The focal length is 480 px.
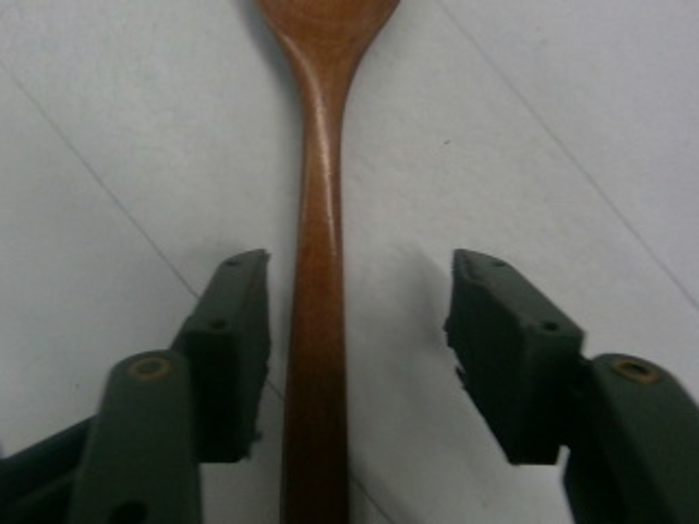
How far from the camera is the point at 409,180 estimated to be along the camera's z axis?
12.1cm

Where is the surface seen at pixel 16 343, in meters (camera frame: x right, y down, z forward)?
(-0.081, 0.020, 0.109)

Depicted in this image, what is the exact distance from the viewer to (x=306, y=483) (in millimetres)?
92

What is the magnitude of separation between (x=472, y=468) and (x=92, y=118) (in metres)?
0.129

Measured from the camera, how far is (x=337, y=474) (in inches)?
3.65

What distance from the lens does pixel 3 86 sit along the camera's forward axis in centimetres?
10.9

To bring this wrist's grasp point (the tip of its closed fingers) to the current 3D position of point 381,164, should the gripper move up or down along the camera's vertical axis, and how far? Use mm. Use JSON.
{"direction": "up", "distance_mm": 31}

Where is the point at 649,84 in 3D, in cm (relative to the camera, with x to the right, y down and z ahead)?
(7.8, -4.6, 12.8)

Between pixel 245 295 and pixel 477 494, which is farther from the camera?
pixel 477 494

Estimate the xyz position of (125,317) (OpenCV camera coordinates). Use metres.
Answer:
(-0.055, 0.014, 0.112)

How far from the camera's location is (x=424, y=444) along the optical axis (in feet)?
0.396

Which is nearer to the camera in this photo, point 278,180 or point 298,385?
point 298,385

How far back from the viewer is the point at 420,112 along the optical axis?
0.121 meters

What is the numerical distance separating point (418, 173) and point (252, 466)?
8.4 centimetres

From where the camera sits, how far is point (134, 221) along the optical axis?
113mm

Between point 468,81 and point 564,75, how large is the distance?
25mm

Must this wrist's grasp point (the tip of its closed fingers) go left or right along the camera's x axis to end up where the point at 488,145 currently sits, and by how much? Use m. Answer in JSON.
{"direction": "right", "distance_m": 0.034}

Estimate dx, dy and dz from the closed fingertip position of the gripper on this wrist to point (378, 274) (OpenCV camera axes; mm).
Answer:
(6, -3, 7)

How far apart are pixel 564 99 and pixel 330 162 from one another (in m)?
0.070

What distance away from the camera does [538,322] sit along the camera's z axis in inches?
2.78

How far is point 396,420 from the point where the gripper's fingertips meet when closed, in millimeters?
36

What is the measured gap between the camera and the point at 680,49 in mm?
129

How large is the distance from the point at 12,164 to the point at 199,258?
5.1 centimetres

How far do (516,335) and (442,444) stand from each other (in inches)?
2.41
